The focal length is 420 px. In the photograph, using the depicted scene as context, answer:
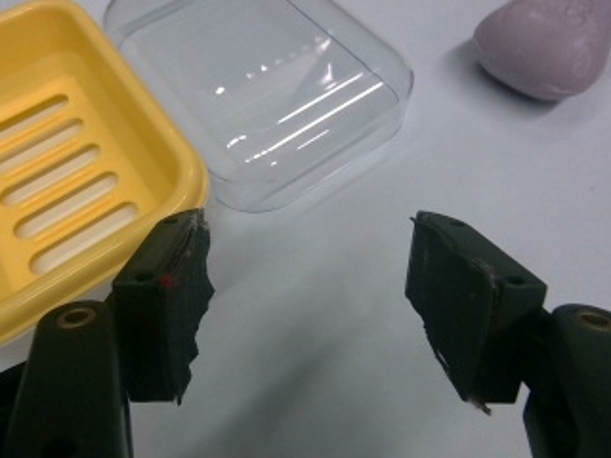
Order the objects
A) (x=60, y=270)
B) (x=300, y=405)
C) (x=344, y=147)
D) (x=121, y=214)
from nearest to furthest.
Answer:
1. (x=60, y=270)
2. (x=300, y=405)
3. (x=121, y=214)
4. (x=344, y=147)

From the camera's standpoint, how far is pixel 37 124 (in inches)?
6.67

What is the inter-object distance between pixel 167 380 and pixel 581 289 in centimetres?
14.4

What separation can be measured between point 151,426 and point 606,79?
0.235 m

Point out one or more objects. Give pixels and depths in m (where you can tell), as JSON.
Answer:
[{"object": "yellow soap dish", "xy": [10, 180], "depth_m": 0.156}, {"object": "clear plastic lid", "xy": [268, 94]}]

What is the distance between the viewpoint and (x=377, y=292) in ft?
0.489

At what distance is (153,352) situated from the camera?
7.0cm

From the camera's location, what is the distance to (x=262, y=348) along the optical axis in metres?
0.139

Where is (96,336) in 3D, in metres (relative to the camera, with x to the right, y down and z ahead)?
(-0.032, 0.017, 0.061)

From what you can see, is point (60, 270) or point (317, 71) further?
point (317, 71)

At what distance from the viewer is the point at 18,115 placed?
169 mm

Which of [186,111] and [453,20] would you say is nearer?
[186,111]

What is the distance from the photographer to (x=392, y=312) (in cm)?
14.6

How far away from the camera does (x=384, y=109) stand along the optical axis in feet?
0.611

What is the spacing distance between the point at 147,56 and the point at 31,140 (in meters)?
0.070

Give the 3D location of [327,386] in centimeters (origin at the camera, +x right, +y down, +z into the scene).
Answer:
(0.7, 5.1, 13.5)

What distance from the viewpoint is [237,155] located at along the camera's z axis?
0.173 metres

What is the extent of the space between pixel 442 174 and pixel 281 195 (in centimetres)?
6.5
